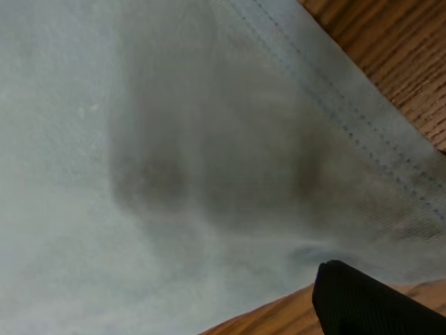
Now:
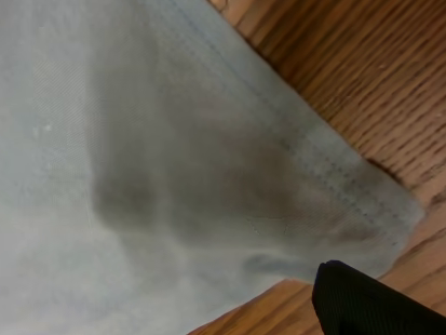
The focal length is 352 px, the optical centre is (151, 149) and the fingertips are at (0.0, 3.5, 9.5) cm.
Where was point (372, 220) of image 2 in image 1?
[442, 217]
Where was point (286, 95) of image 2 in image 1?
[354, 79]
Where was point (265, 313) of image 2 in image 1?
[309, 306]
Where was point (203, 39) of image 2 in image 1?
[267, 16]
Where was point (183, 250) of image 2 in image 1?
[221, 237]
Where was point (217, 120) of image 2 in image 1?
[274, 103]
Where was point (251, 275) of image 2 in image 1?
[298, 266]
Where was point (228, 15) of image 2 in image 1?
out of view
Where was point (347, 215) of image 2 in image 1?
[414, 209]
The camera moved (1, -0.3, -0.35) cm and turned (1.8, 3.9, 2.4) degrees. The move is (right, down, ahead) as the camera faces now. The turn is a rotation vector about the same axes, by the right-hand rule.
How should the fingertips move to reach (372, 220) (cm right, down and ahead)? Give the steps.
Same point in image 1: (442, 217)
Lens distortion: small
Corrected for the turn = (442, 217) rotated by (-1.8, -3.9, -2.4) degrees = (408, 213)
Disparity in x = 408 - 372 = 36 px
Pixels from centre = 408 - 151 = 257 px
Depth = (focal length * move right - pixels from centre * move ahead) / disparity = (352 * 1 - 257 * (-0.35)) / 36 = (352 - (-89.95)) / 36 = 441.95 / 36 = 12.3 cm
Right of the camera = (x - centre x) * depth / focal length = (372 - 151) * 12.3 / 352 = 7.7 cm
Down from the camera = (y - centre y) * depth / focal length = (220 - 149) * 12.3 / 352 = 2.5 cm
From the fingertips = (right, down, depth) - fingertips = (7.7, 2.5, 12.3) - (0.0, 3.5, 9.5) = (7.7, -1.0, 2.8) cm
Would closing now pinch that exact spot? no
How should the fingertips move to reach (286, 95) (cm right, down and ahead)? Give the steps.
Same point in image 1: (354, 79)
Lens distortion: small
Corrected for the turn = (354, 79) rotated by (-1.8, -3.9, -2.4) degrees = (319, 85)
Disparity in x = 319 - 286 = 33 px
Pixels from centre = 319 - 151 = 168 px
Depth = (focal length * move right - pixels from centre * move ahead) / disparity = (352 * 1 - 168 * (-0.35)) / 33 = (352 - (-58.8)) / 33 = 410.8 / 33 = 12.4 cm
Right of the camera = (x - centre x) * depth / focal length = (286 - 151) * 12.4 / 352 = 4.8 cm
Down from the camera = (y - centre y) * depth / focal length = (95 - 149) * 12.4 / 352 = -1.9 cm
From the fingertips = (right, down, depth) - fingertips = (4.8, -1.9, 12.4) - (0.0, 3.5, 9.5) = (4.8, -5.4, 2.9) cm
Would closing now pinch that exact spot? no
